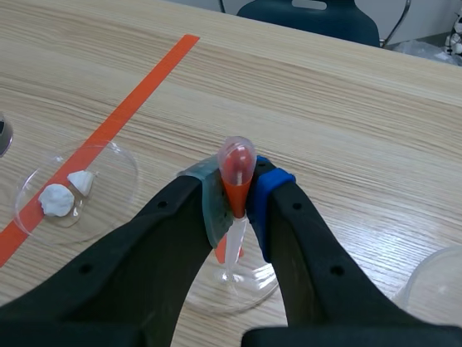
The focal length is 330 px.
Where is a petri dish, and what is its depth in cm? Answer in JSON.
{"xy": [96, 212], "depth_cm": 24.5}
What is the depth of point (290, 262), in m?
0.08
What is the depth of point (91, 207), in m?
0.25
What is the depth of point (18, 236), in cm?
23.1
